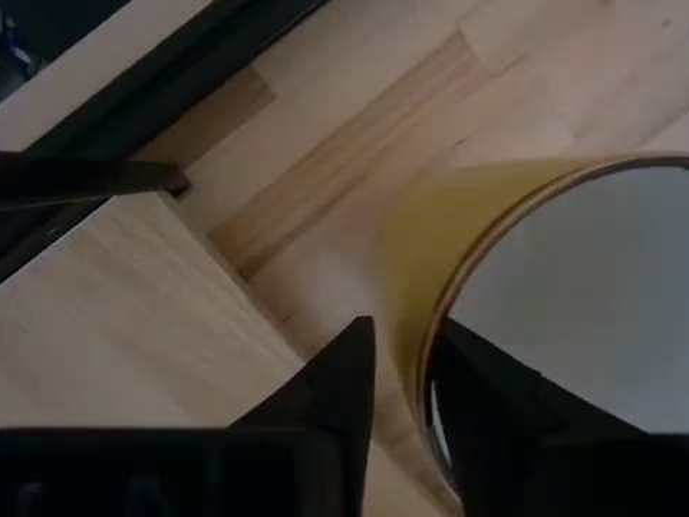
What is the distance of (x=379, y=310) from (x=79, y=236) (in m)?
0.122

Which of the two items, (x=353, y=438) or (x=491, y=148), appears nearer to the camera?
(x=353, y=438)

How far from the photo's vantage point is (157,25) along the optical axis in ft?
0.573

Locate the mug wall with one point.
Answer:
(405, 273)

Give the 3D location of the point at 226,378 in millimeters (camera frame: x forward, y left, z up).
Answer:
(174, 44, -45)

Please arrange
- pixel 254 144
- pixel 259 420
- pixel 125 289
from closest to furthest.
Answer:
pixel 259 420 < pixel 125 289 < pixel 254 144

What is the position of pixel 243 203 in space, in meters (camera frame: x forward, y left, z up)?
(0.197, 0.042, 0.023)

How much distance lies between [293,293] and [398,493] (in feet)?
0.317

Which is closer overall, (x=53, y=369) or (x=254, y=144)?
(x=53, y=369)

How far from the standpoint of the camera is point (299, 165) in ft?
0.644

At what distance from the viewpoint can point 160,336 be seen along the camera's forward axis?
0.551 feet

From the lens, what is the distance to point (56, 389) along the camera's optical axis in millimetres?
169

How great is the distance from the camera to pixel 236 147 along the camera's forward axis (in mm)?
192

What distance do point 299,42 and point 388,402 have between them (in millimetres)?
166

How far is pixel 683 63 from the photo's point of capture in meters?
0.204

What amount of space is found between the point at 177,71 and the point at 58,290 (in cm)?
8.8

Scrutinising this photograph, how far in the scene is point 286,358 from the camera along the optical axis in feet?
0.573

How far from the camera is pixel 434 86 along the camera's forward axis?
19.5 cm
